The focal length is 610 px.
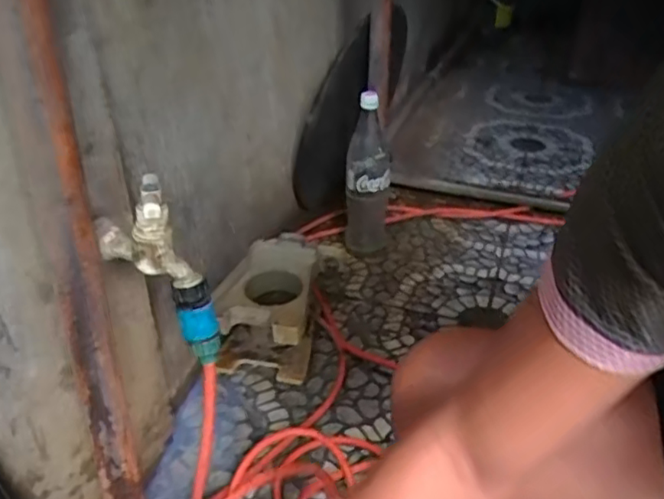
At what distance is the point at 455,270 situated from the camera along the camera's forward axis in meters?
1.195

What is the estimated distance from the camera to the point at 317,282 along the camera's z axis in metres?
1.114

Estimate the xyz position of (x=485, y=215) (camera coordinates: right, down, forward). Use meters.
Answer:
(0.338, -0.075, 1.352)

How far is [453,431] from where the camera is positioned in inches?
15.36

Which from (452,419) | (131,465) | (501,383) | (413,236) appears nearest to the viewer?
(501,383)

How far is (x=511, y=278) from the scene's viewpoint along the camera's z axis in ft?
3.876

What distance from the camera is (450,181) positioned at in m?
1.502

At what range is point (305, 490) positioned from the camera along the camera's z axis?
2.563 feet

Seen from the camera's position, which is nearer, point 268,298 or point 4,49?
point 4,49

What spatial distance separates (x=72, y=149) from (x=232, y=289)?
558 mm

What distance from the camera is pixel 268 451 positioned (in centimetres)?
81.8

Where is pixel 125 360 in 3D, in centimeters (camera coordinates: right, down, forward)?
(-24.6, 13.1, 72.9)

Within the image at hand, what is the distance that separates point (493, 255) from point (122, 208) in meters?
0.807

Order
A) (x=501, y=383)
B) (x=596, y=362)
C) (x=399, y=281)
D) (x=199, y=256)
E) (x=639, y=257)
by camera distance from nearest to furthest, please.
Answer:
(x=639, y=257) → (x=596, y=362) → (x=501, y=383) → (x=199, y=256) → (x=399, y=281)

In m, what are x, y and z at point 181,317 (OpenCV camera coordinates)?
(-0.129, 0.059, 0.527)

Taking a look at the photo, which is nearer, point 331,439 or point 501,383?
point 501,383

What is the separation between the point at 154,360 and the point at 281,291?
12.02 inches

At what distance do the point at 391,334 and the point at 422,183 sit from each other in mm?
533

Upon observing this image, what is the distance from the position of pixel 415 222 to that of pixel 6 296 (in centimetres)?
94.3

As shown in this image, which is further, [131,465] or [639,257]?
[131,465]

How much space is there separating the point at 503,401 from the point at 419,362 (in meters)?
0.170

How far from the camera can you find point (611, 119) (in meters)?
1.751

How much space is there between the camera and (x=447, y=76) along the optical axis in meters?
2.184
